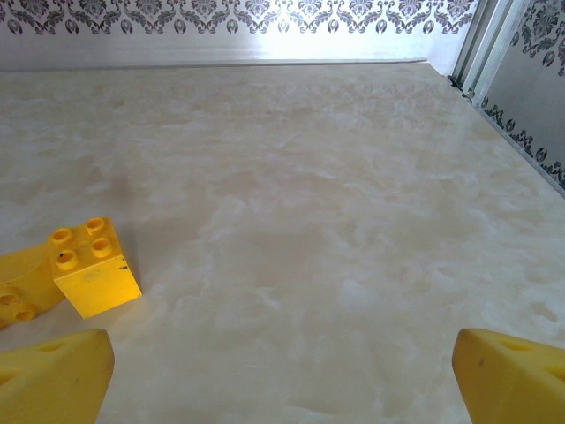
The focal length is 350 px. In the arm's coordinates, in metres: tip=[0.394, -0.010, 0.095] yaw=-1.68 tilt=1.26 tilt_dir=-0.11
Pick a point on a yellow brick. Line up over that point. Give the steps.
Yellow brick: pixel (93, 265)
Where the gripper would land: below the picture
Gap right in the picture ≈ -0.091 m
Gap up in the picture ≈ 0.061 m
Picture right, in the arm's axes = (cos(yaw), sin(yaw)) = (cos(-1.68), sin(-1.68)) = (-0.109, -0.994)
Picture up, in the arm's axes = (-sin(yaw), cos(yaw)) = (0.994, -0.109)
Move = gap right · picture right + gap up · picture up = -0.091 · (-0.109, -0.994) + 0.061 · (0.994, -0.109) = (0.071, 0.084) m
Goal = tip + move = (0.394, -0.010) + (0.071, 0.084) = (0.465, 0.074) m
Distance to move = √(0.071² + 0.084²) = 0.110 m
Lined up before moving (within 0.02 m)? 0.110 ≥ 0.02, so no
